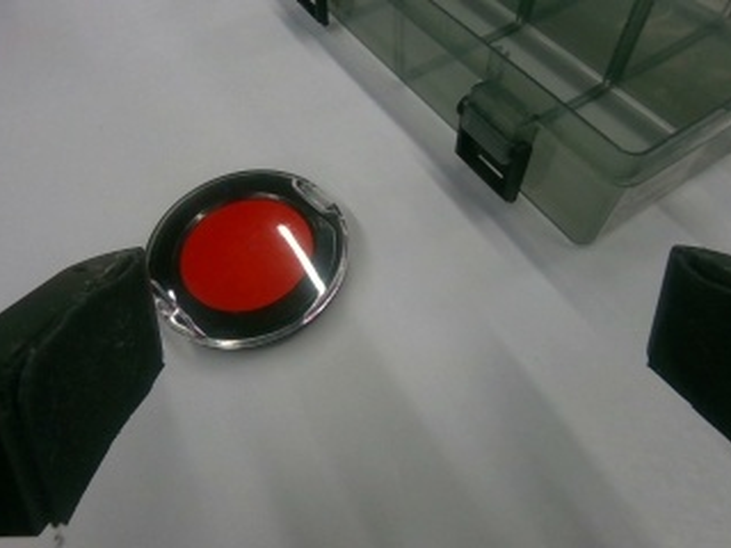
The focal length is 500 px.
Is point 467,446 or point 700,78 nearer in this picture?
point 467,446

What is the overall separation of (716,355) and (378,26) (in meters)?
0.162

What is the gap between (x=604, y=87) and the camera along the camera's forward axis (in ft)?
0.603

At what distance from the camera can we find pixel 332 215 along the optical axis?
15.4cm

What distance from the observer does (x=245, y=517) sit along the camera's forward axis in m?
0.118

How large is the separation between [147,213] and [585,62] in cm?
17.2

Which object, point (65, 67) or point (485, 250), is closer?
point (485, 250)

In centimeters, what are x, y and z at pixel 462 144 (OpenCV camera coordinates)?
(3.2, -4.2, 16.1)

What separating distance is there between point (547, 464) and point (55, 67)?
242 millimetres

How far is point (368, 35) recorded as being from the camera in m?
0.196

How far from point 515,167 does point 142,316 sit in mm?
109

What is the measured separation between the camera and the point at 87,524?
0.392ft

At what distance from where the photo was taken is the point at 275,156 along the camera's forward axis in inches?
7.01

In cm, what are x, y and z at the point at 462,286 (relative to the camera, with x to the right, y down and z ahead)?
(2.9, 0.4, 14.7)

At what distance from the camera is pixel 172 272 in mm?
147

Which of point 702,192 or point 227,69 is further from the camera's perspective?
point 227,69

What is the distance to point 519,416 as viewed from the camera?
0.126 m

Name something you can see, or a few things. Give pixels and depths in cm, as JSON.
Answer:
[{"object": "disc", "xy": [247, 256], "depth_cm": 14.9}]
